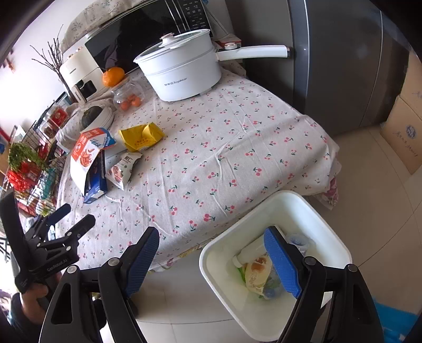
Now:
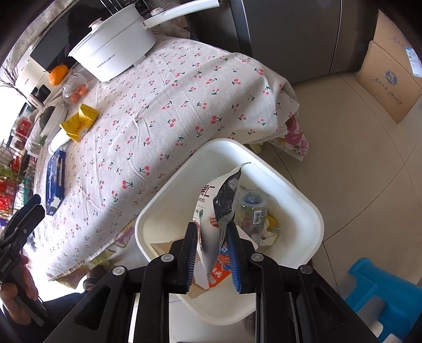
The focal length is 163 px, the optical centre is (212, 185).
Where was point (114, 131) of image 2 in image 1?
[189, 161]
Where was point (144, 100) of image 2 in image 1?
[223, 139]
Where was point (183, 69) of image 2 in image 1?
[259, 118]
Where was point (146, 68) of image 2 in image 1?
[217, 103]
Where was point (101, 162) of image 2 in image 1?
[172, 188]
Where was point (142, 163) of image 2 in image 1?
[228, 202]
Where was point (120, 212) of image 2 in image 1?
[189, 240]
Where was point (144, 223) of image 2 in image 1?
[208, 253]
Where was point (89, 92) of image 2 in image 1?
[143, 105]
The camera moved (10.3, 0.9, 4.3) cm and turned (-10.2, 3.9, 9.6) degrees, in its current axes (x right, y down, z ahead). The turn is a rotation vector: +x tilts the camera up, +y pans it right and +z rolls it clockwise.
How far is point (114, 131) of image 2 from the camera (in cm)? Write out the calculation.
Same point in image 1: (189, 161)
Lens distortion: too large to triangulate
Estimated depth: about 24.7 cm
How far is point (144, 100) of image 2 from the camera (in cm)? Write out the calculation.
Same point in image 1: (223, 139)
Lens distortion: too large to triangulate
Estimated depth: about 24.8 cm
